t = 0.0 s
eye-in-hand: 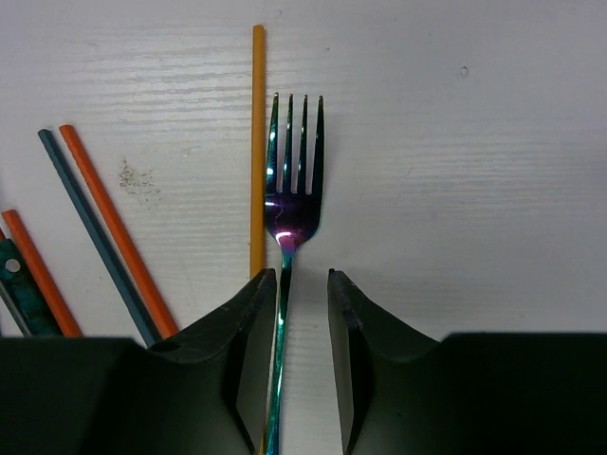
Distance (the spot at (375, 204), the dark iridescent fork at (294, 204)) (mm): 33
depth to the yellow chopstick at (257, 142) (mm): 150
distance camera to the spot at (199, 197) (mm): 157
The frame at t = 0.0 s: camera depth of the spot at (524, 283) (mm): 155
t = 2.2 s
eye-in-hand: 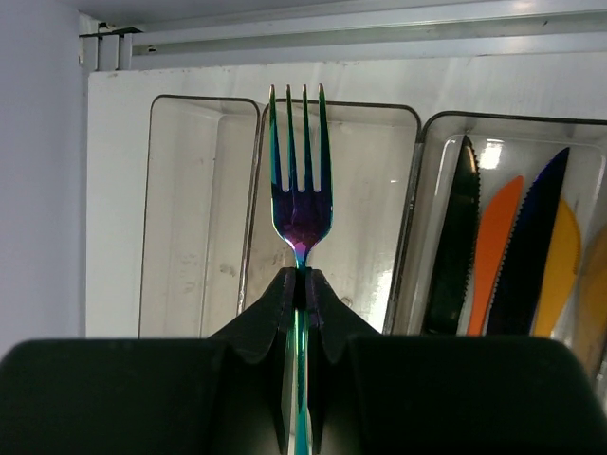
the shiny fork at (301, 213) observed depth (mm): 140
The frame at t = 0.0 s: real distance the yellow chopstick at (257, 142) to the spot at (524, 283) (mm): 125
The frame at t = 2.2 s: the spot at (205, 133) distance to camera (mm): 276
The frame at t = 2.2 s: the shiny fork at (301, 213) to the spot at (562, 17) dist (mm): 179
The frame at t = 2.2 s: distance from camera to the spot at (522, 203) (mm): 187
